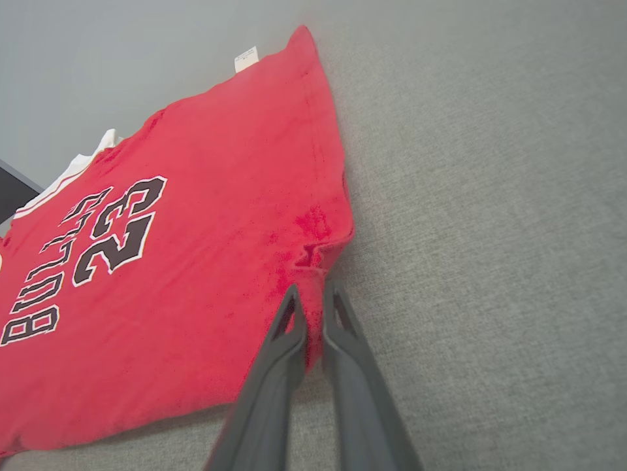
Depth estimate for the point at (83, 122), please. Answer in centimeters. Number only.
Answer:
74.0
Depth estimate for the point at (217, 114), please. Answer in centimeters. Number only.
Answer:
28.3
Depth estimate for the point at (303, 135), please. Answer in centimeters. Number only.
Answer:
20.4
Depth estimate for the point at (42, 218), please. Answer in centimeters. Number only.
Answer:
34.5
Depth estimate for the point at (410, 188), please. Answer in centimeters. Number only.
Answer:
15.7
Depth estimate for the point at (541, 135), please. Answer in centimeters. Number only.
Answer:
14.6
